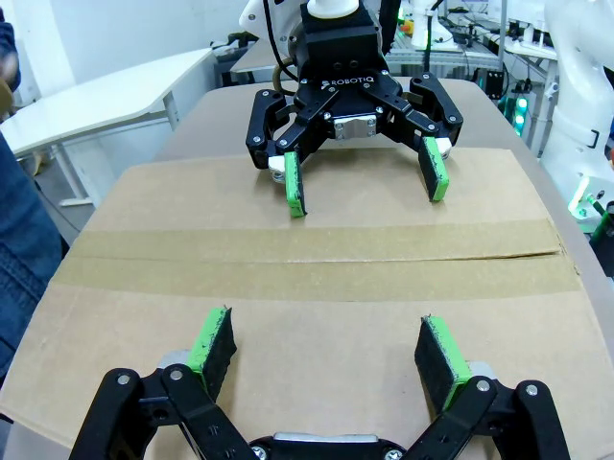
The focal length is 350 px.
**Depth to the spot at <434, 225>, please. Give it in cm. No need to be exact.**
about 20cm

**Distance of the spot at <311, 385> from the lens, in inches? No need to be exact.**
about 6in

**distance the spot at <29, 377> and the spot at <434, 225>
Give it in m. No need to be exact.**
about 0.26m

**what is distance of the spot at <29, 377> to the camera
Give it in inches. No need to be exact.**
about 6in

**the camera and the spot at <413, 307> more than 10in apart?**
no

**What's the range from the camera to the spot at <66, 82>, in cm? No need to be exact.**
about 124cm

